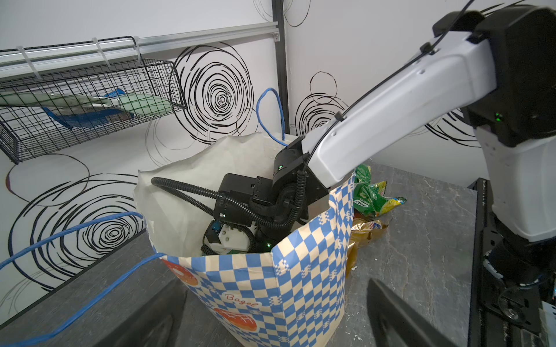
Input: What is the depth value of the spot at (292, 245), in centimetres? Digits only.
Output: 17.4
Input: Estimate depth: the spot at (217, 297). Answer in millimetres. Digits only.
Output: 194
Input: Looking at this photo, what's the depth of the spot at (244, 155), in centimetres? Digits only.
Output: 37.3
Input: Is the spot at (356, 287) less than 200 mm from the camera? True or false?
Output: False
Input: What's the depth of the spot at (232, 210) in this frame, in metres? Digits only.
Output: 0.299
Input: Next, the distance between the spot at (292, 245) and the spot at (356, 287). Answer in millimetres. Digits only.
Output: 300
